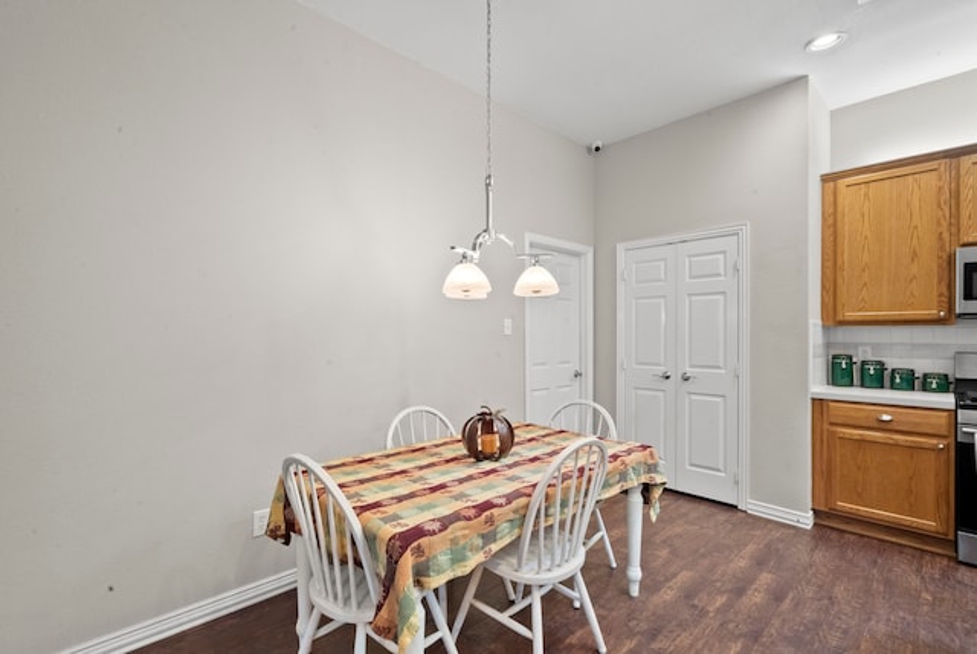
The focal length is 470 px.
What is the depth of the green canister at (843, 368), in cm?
325.5
